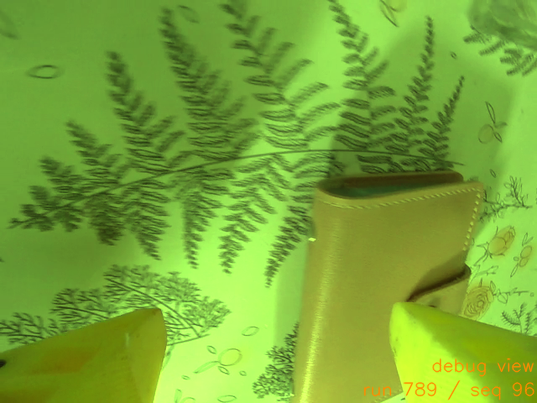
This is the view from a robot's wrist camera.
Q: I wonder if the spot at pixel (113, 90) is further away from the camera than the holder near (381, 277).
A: No.
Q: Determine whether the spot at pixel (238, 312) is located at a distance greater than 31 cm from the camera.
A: No.
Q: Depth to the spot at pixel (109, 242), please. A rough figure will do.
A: 10 cm.
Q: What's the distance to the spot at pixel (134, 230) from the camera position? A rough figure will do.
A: 10 cm.
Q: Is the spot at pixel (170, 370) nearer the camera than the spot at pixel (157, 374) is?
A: No.
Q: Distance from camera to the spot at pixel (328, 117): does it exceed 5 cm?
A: Yes.
